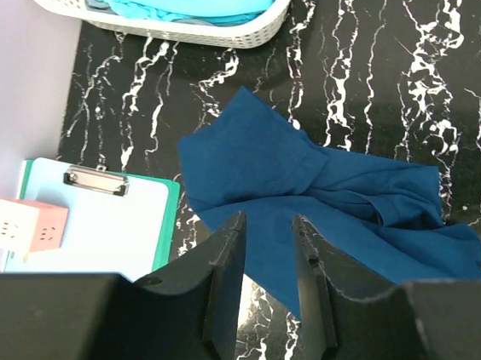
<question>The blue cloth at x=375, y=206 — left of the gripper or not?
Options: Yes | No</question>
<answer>No</answer>
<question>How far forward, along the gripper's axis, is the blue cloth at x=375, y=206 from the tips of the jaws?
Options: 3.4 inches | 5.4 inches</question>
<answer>5.4 inches</answer>
